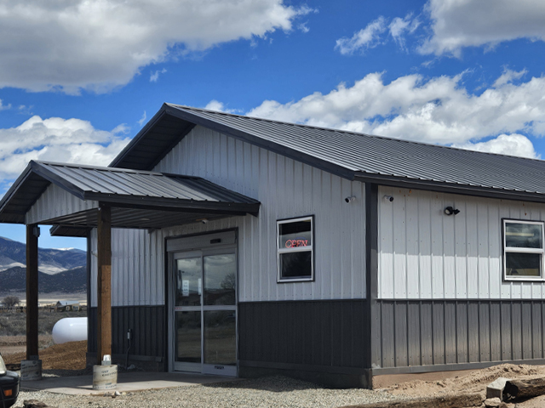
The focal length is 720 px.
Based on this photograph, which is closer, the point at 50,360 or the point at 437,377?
the point at 437,377

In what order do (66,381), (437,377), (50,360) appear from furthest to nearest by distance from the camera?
(50,360), (66,381), (437,377)

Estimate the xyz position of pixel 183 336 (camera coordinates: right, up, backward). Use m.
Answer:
(-1.86, -2.77, -15.08)

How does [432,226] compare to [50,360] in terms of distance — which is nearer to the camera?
[432,226]

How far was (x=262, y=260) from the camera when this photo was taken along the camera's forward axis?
42.4ft

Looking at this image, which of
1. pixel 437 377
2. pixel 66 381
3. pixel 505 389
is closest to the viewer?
pixel 505 389

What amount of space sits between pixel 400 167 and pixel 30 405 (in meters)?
6.76

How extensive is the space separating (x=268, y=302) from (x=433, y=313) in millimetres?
2870

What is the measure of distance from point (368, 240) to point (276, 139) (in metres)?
2.92

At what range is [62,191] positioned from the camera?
43.1ft

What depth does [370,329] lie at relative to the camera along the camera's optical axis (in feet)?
35.4

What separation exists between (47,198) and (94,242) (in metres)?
4.78

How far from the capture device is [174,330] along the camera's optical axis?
605 inches

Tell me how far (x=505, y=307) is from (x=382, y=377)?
313 cm

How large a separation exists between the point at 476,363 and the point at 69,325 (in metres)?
16.9

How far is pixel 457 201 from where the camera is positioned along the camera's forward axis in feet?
40.1

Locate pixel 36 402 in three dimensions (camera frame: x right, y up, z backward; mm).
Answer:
(-2922, -2459, -8914)

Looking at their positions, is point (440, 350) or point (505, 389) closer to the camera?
point (505, 389)

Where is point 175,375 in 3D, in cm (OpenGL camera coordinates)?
(-194, -345, -1451)

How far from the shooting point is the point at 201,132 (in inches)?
601

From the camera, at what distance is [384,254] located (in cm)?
1112

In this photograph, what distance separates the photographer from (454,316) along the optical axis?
11.9m

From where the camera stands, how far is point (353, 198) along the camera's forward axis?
1122cm
